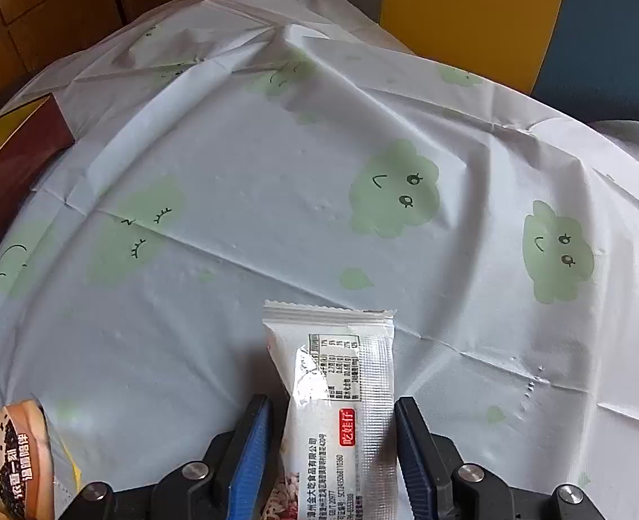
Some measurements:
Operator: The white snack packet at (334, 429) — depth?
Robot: approximately 9.8 cm
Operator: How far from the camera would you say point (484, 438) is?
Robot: approximately 10.7 cm
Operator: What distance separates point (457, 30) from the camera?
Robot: approximately 60.1 cm
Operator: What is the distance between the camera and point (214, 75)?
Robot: approximately 25.3 cm
